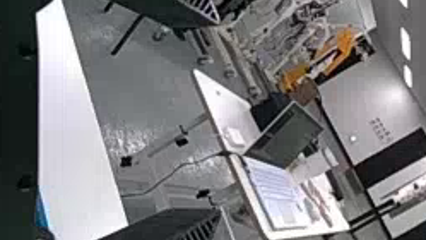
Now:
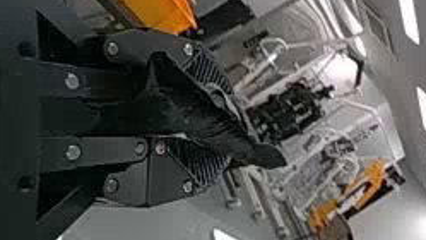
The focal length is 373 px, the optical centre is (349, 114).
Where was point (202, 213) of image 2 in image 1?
[177, 68]
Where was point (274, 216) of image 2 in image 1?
[245, 76]
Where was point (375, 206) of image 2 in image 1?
[344, 74]
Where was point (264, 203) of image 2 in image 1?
[235, 63]
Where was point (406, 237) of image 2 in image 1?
[371, 104]
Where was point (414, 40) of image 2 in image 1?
out of view
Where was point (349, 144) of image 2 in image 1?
[321, 9]
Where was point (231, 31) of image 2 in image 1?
out of view
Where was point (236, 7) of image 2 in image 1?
out of view
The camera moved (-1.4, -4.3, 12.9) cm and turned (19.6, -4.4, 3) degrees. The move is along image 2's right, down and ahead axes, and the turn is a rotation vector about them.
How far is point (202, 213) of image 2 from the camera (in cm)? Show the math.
In image 1: (177, 68)
Lens distortion: small
Without the rotation = (177, 68) rotated by (-19.6, 4.4, -3) degrees = (209, 205)
Shift in y = 205 - 213 = -8 px, too small to triangulate
Estimated depth: about 283.5 cm
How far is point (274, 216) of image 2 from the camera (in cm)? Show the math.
In image 1: (245, 76)
Lens distortion: small
Without the rotation = (245, 76) rotated by (-19.6, 4.4, -3) degrees = (275, 210)
Shift in y = 210 - 216 = -6 px, too small to triangulate
Estimated depth: about 443.5 cm
